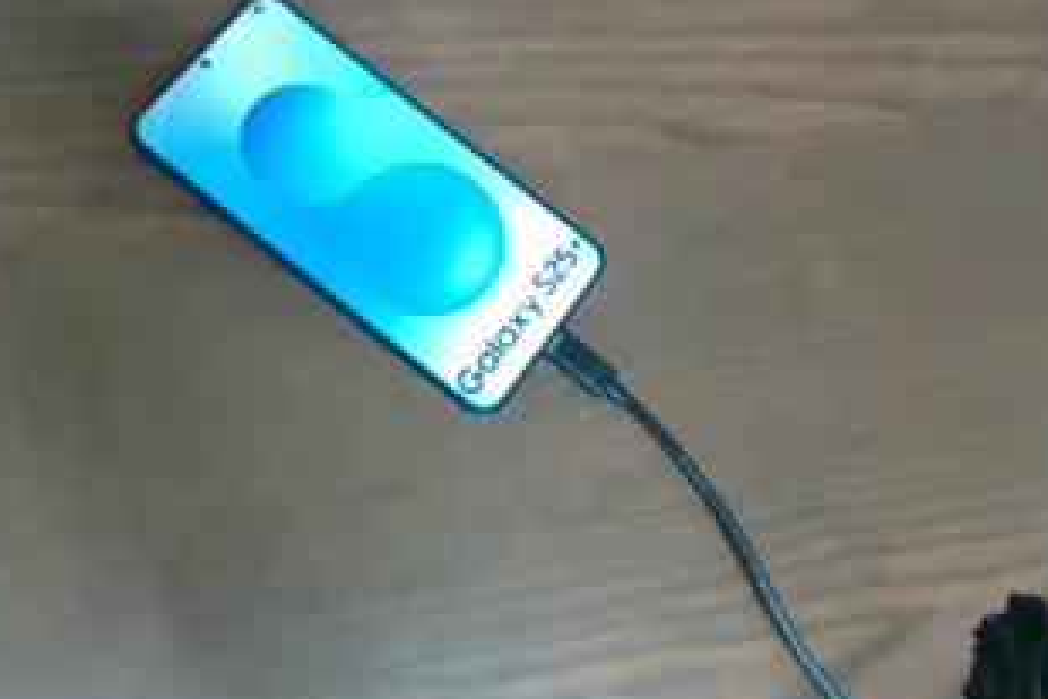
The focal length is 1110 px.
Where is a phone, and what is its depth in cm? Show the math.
Pixel: (296, 140)
Edge pixels: (193, 62), (549, 339)
Size in pixels = sqrt((549 - 193)**2 + (339 - 62)**2) = 451 px
Physical size ~ 15.4 cm
Depth = focal length * physical size / size in pixels = 1110 * 15.4 / 451 = 37.9 cm
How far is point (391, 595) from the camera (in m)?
0.347
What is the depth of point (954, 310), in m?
0.412
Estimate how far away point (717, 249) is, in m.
0.402
